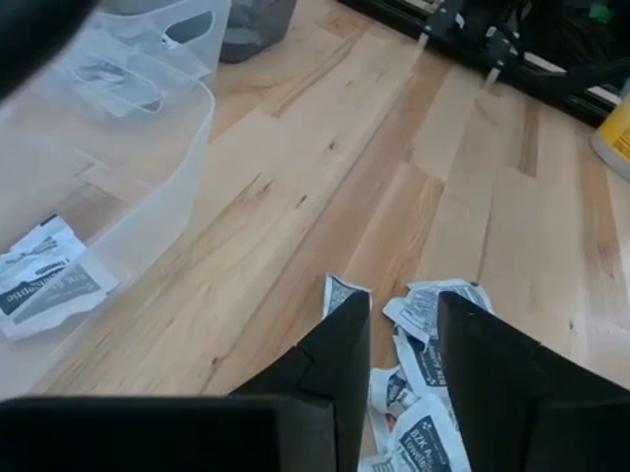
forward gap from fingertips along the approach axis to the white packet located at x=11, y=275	3.0 in
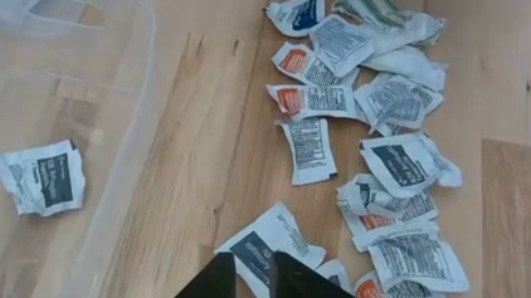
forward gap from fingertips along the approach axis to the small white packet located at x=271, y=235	5.2 in
